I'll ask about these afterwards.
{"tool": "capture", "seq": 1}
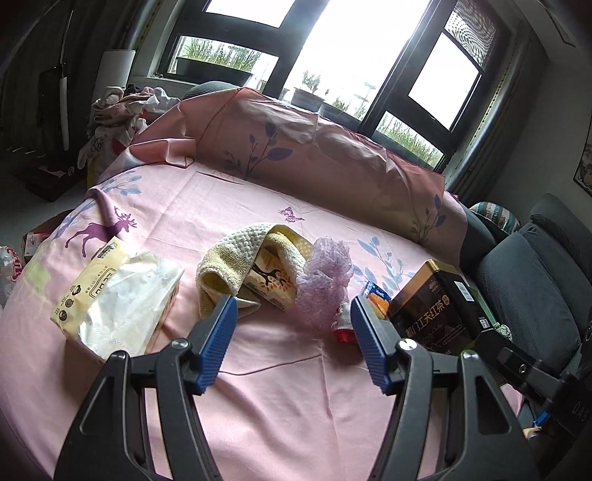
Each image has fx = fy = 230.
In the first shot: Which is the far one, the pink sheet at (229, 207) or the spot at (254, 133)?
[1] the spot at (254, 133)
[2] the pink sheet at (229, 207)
[1]
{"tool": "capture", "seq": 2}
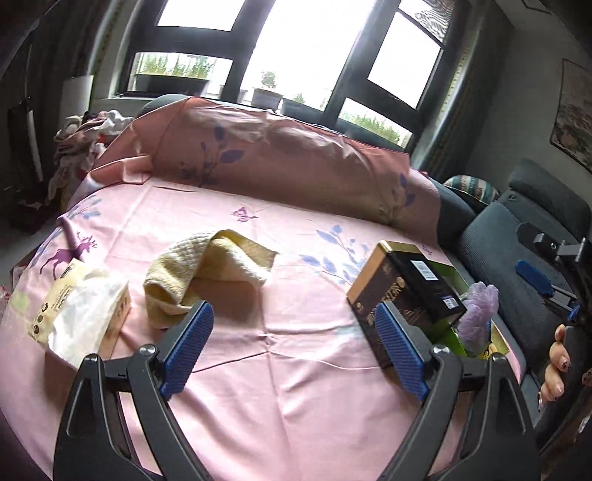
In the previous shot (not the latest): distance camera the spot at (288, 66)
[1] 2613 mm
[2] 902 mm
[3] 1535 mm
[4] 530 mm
[2]
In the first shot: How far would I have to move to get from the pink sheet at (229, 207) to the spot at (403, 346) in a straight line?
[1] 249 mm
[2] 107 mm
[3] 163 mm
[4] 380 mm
[4]
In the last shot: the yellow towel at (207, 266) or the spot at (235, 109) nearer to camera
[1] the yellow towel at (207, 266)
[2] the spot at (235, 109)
[1]
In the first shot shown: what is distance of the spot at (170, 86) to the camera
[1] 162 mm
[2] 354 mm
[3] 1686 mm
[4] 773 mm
[4]
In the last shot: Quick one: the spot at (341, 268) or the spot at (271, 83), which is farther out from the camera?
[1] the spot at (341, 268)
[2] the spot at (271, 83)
[2]
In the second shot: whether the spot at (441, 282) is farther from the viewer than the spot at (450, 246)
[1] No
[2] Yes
[1]
